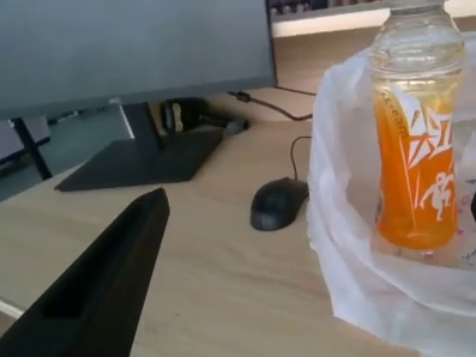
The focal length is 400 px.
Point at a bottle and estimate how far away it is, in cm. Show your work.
Position in the image: (417, 49)
Endpoints: (377, 125), (451, 125)
Size in the image = 451 - 377 = 74 px
Physical size ≈ 5.2 cm
Depth = focal length × physical size / size in the image = 400 × 5.2 / 74 = 28.1 cm
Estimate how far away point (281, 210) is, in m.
0.428
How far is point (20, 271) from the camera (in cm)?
42.8
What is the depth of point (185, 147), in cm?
65.7
